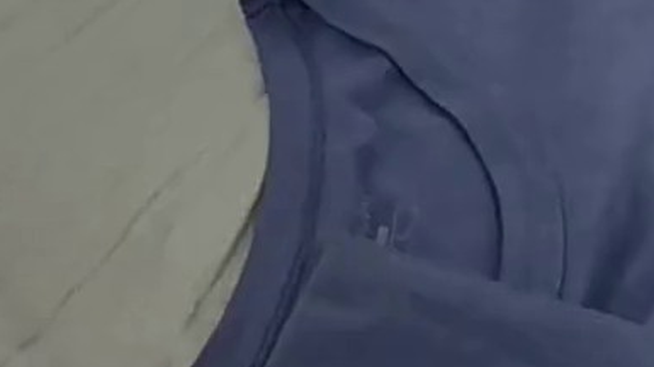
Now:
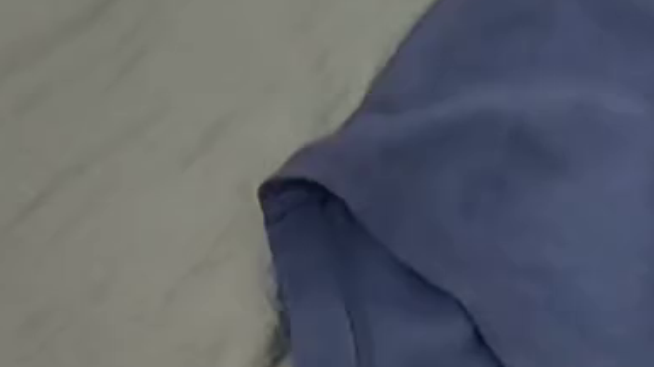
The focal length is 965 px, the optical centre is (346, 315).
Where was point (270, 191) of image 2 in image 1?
out of view
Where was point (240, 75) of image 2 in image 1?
out of view
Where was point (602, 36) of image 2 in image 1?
out of view
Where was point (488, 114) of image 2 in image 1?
out of view
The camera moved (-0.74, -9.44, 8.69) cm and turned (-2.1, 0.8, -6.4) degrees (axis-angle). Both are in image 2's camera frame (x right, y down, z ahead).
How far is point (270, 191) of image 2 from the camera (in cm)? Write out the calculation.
Match in image 1: out of view, so can't triangulate
Depth by eye ≈ 23.0 cm
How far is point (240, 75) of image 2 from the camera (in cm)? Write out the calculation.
Match in image 1: out of view, so can't triangulate
Depth by eye ≈ 25.5 cm
